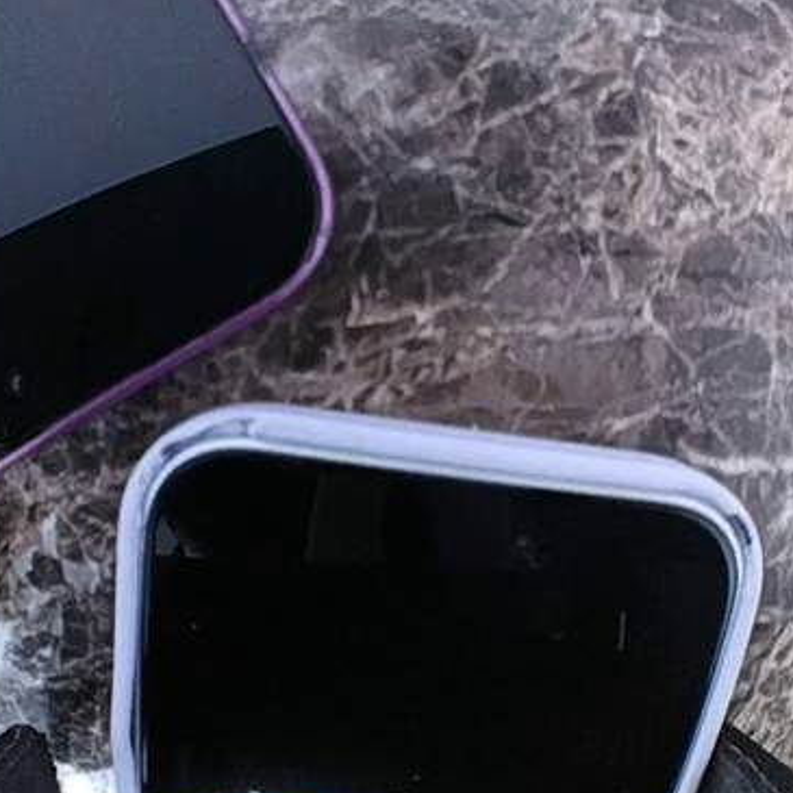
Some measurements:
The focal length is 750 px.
Sorting detections by x descending, would the bare purple-edged phone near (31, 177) come after or before an object sitting exactly at the image centre? after
Does the right half of the photo contain less or more of the bare purple-edged phone than the left half? less
